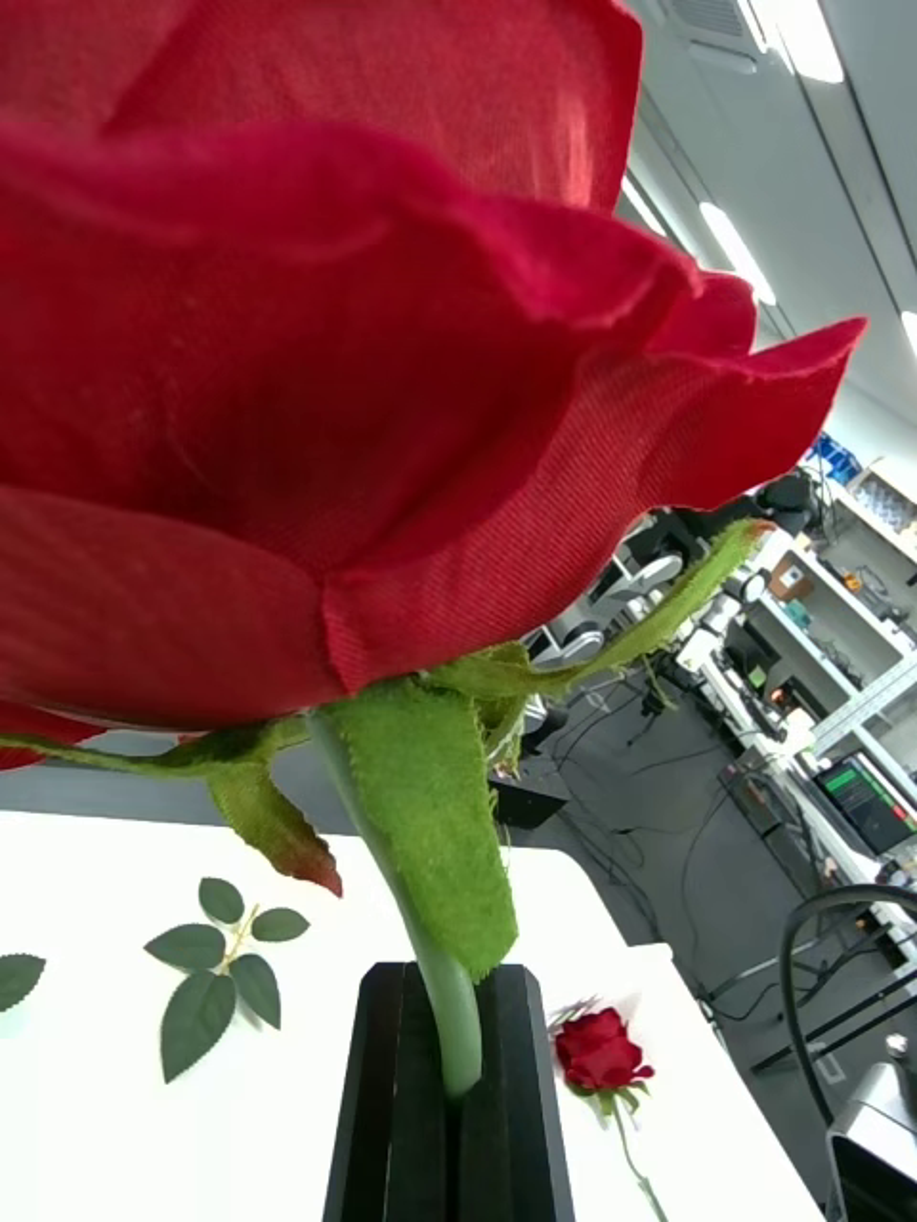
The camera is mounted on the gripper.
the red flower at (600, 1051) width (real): 2.7in
